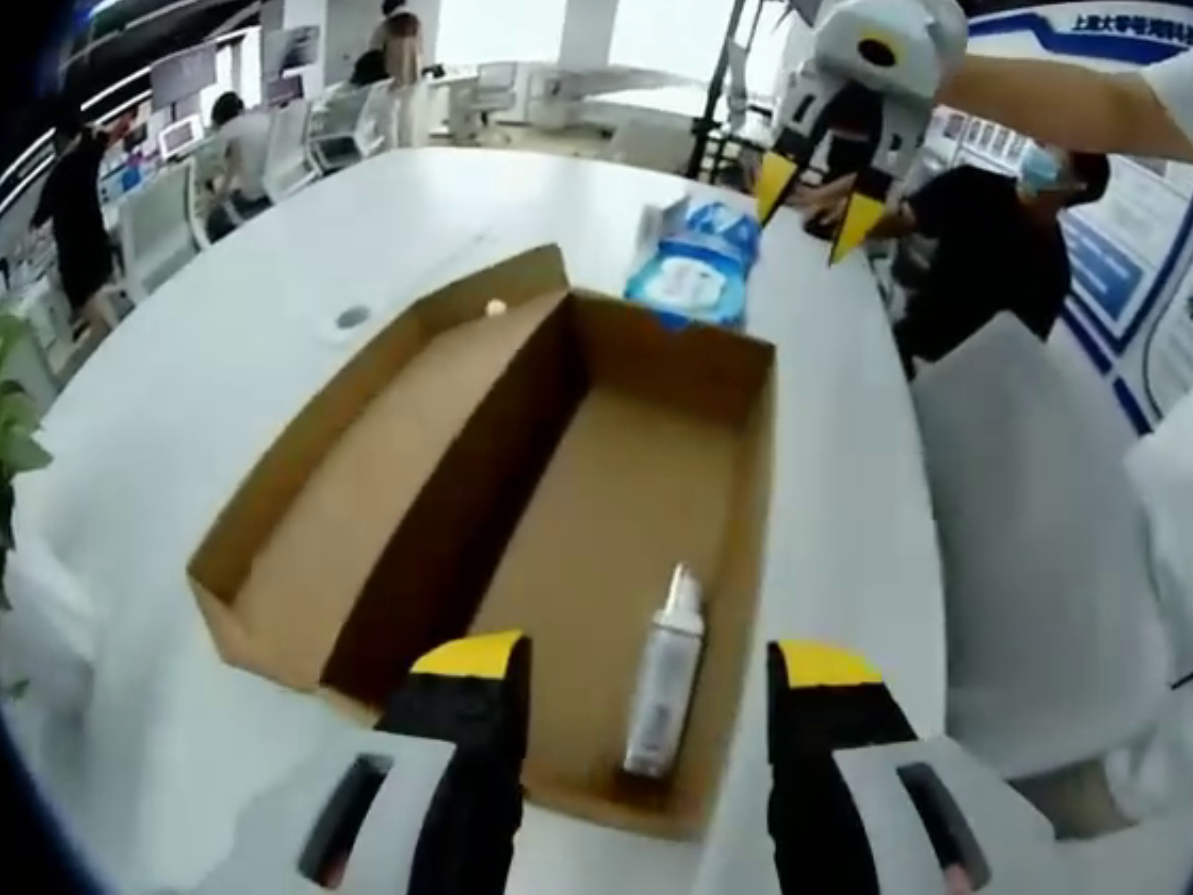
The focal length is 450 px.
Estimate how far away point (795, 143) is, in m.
0.227
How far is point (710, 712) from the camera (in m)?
0.168
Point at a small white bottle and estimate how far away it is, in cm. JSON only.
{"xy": [661, 702], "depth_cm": 18.9}
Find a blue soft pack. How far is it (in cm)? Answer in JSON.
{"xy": [695, 271], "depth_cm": 47.2}
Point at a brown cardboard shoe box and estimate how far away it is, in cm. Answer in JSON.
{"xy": [514, 469], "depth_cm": 28.2}
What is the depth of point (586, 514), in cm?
29.2
